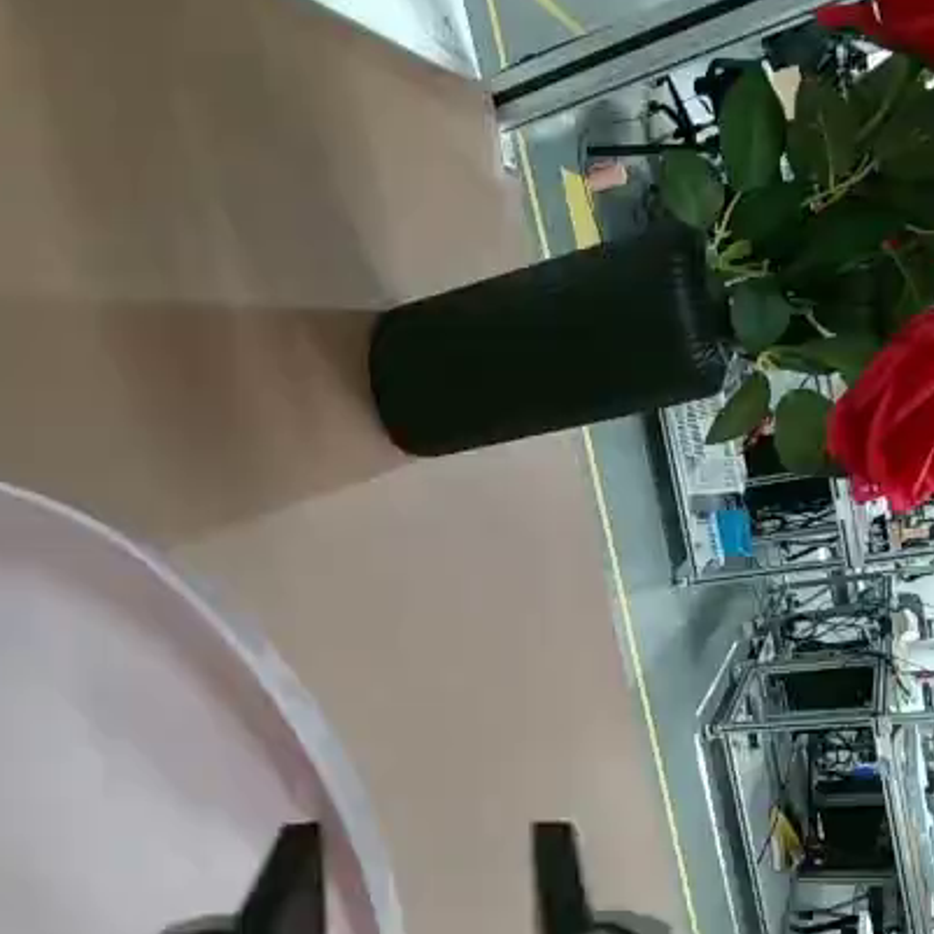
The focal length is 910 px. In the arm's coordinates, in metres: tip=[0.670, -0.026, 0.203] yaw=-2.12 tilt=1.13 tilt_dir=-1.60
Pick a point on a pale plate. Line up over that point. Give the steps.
Pale plate: pixel (75, 776)
Spot straight below the gripper: (196, 859)
Error right in the image ≈ -0.011 m
Error up in the image ≈ 0.017 m
Image right, in the arm's axes = (cos(yaw), sin(yaw)) = (cos(-2.12), sin(-2.12)) = (-0.522, -0.853)
Image up, in the arm's axes = (-sin(yaw), cos(yaw)) = (0.853, -0.522)
Move = error right × image right + error up × image up = -0.011 × (-0.522, -0.853) + 0.017 × (0.853, -0.522) = (0.020, 0.001) m
Target = tip + move = (0.670, -0.026) + (0.020, 0.001) = (0.690, -0.025) m
Length of the move = √(0.020² + 0.001²) = 0.02002 m
Lined up before the move (within 0.02 m)? 0.02002 ≥ 0.02, so no
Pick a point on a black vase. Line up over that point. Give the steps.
Black vase: pixel (613, 329)
Spot straight below the gripper: (196, 859)
Error right in the image ≈ 0.239 m
Error up in the image ≈ 0.257 m
Image right, in the arm's axes = (cos(yaw), sin(yaw)) = (cos(-2.12), sin(-2.12)) = (-0.522, -0.853)
Image up, in the arm's axes = (-sin(yaw), cos(yaw)) = (0.853, -0.522)
Move = error right × image right + error up × image up = 0.239 × (-0.522, -0.853) + 0.257 × (0.853, -0.522) = (0.094, -0.338) m
Target = tip + move = (0.670, -0.026) + (0.094, -0.338) = (0.764, -0.364) m
Length of the move = √(0.094² + (-0.338)²) = 0.351 m
Lined up before the move (within 0.02 m)? 0.351 ≥ 0.02, so no
